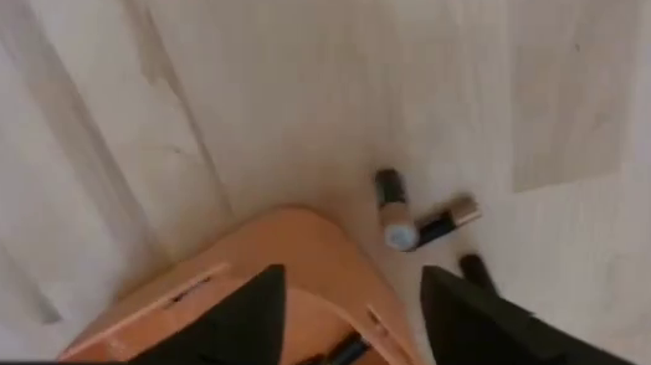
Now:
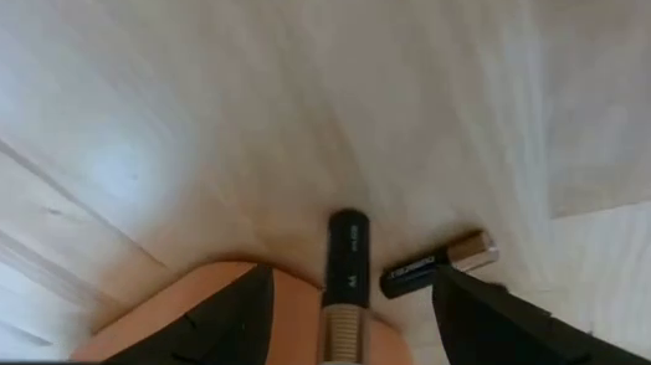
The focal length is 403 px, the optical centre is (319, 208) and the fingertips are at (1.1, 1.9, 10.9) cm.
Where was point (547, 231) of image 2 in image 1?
[511, 201]
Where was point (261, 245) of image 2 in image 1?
[318, 199]
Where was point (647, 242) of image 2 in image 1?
[571, 219]
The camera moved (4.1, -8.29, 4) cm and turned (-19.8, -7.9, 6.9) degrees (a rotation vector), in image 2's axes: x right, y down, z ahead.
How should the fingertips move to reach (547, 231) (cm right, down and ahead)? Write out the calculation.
Same point in image 1: (511, 201)
Lens distortion: small
Without the rotation = (511, 201) rotated by (19.8, 7.9, -6.9) degrees = (593, 16)
Shift in y = 16 - 231 = -215 px
Pixels from centre = 16 - 208 = -192 px
Depth = (focal length * move down - pixels from centre * move ahead) / shift = (403 * (-8.29) - (-192) * 4) / (-215) = (-3340.87 - (-768)) / (-215) = -2572.87 / (-215) = 12.0 cm
Right of the camera = (x - centre x) * depth / focal length = (547 - 319) * 12.0 / 403 = 6.8 cm
Down from the camera = (y - centre y) * depth / focal length = (231 - 208) * 12.0 / 403 = 0.7 cm
From the fingertips = (right, down, depth) - fingertips = (6.8, 0.7, 12.0) - (1.1, 1.9, 10.9) = (5.7, -1.2, 1.1) cm
Between the fingers? no
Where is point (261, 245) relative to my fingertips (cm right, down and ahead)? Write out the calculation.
Same point in image 1: (318, 199)
Lens distortion: small
Without the rotation = (318, 199) rotated by (19.8, 7.9, -6.9) degrees = (366, 49)
Shift in y = 49 - 245 = -196 px
Pixels from centre = 49 - 208 = -159 px
Depth = (focal length * move down - pixels from centre * move ahead) / shift = (403 * (-8.29) - (-159) * 4) / (-196) = (-3340.87 - (-636)) / (-196) = -2704.87 / (-196) = 13.8 cm
Right of the camera = (x - centre x) * depth / focal length = (261 - 319) * 13.8 / 403 = -2.0 cm
Down from the camera = (y - centre y) * depth / focal length = (245 - 208) * 13.8 / 403 = 1.3 cm
From the fingertips = (right, down, depth) - fingertips = (-2.0, 1.3, 13.8) - (1.1, 1.9, 10.9) = (-3.1, -0.6, 2.9) cm
Between the fingers? no
